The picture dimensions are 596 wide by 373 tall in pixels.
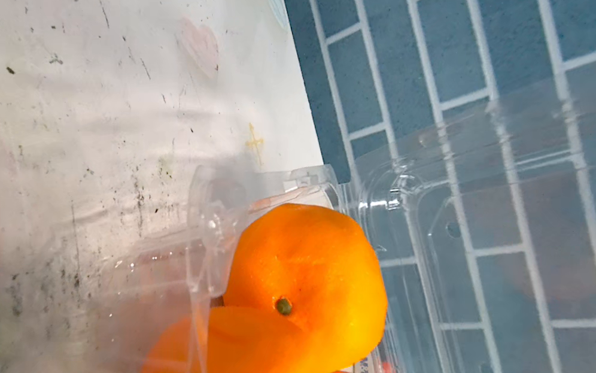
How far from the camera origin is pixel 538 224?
38.3cm

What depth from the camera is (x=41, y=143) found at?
0.121 m

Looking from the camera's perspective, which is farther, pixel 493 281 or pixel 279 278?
pixel 493 281

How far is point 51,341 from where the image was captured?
0.110 metres

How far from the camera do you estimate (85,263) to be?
0.418 feet

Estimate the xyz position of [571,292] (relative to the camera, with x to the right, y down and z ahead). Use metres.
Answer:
(0.211, 0.081, 0.381)

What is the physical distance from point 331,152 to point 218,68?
0.214 meters

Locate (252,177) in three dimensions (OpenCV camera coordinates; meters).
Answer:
(-0.030, -0.004, 0.246)

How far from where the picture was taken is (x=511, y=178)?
1.260 feet

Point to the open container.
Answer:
(201,223)

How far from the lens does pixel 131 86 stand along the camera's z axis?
0.166 meters

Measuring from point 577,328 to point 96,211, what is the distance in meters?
0.395

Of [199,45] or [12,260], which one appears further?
[199,45]

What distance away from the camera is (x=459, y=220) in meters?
0.404

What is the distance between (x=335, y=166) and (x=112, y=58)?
0.977ft

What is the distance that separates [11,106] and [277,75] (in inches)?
8.47

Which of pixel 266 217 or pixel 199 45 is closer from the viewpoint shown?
pixel 266 217

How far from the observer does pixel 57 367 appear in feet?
0.360
